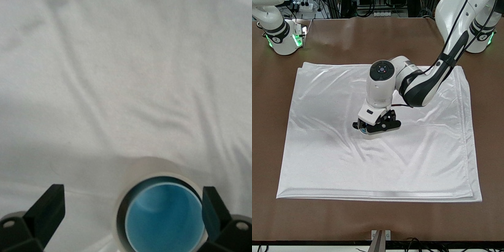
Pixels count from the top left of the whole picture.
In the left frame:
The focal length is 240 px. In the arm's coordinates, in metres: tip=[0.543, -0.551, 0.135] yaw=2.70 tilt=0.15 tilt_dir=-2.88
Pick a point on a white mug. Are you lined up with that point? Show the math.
White mug: at (153, 166)
Where the gripper would land: (128, 157)
Gap right in the picture: about 0.031 m
Gap up in the picture: about -0.011 m
Picture right, in the arm's axes = (cos(yaw), sin(yaw)) = (cos(2.70), sin(2.70)) = (-0.904, 0.427)
Picture up, in the arm's axes = (-sin(yaw), cos(yaw)) = (-0.427, -0.904)
Move = gap right * picture right + gap up * picture up = 0.031 * (-0.904, 0.427) + (-0.011) * (-0.427, -0.904) = (-0.023, 0.023) m
Target = tip + move = (0.543, -0.551) + (-0.023, 0.023) = (0.520, -0.528) m
Distance to move = sqrt((-0.023)^2 + 0.023^2) = 0.033 m
Lined up (within 0.02 m)? 0.033 >= 0.02, so no
